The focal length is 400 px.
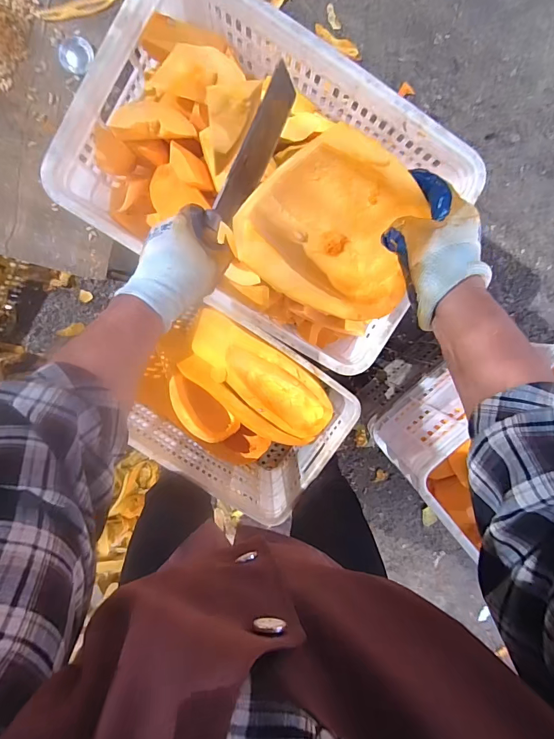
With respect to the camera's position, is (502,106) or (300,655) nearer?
(300,655)

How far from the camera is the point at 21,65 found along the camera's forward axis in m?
0.773

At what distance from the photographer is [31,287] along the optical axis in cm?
110.7

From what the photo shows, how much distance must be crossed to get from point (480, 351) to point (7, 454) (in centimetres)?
34.0

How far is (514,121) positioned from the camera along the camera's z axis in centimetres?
110.2

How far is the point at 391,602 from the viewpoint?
27.9cm

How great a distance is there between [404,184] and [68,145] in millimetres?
452

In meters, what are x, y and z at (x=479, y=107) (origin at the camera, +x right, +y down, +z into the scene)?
(0.551, -0.714, 1.081)

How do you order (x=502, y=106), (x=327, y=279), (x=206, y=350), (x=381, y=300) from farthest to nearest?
1. (x=502, y=106)
2. (x=206, y=350)
3. (x=327, y=279)
4. (x=381, y=300)

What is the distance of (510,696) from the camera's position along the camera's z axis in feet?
0.627

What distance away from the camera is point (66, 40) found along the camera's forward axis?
76.8 centimetres

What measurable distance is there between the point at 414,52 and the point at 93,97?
3.100ft

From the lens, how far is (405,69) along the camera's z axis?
1.062m

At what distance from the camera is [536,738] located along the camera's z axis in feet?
0.559

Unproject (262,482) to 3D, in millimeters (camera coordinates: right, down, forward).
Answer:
(-40, 312, 1111)

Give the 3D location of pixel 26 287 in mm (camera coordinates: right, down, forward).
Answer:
(-694, -228, 1109)

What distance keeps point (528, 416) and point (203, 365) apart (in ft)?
2.604

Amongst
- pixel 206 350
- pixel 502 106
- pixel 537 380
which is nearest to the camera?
pixel 537 380

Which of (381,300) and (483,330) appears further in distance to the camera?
(381,300)

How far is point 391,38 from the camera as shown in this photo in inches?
41.42

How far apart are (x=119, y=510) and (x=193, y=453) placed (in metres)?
0.329

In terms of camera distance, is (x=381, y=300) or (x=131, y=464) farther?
(x=131, y=464)

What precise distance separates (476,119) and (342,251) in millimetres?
1001
